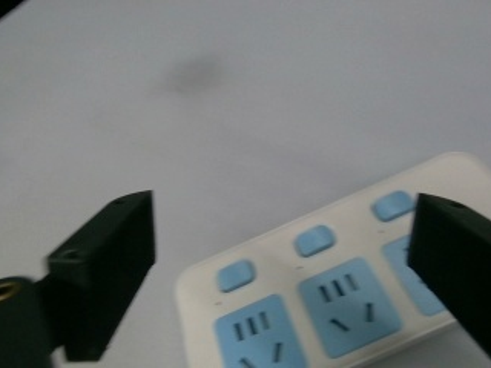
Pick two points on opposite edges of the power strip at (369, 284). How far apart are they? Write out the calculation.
Actual span ≈ 6.8 cm
Opposite edges: (334, 204), (398, 348)
Apparent span = √((398 - 334)² + (348 - 204)²) = 158 px
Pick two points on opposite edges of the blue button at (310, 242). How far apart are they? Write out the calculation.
Actual span ≈ 1.9 cm
Opposite edges: (296, 250), (332, 232)
Apparent span = √((332 - 296)² + (250 - 232)²) = 40 px
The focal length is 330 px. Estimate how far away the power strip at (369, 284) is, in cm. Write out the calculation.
Depth = focal length · actual span / apparent span = 330 · 6.8 / 158 = 14.2 cm
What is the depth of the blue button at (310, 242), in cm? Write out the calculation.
Depth = focal length · actual span / apparent span = 330 · 1.9 / 40 = 15.7 cm
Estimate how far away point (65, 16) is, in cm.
44.1
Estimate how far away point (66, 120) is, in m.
0.316
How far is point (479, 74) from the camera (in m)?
0.218
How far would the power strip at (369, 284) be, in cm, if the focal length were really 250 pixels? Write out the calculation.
Depth = focal length · actual span / apparent span = 250 · 6.8 / 158 = 10.8 cm
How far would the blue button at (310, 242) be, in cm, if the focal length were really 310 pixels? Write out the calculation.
Depth = focal length · actual span / apparent span = 310 · 1.9 / 40 = 14.7 cm
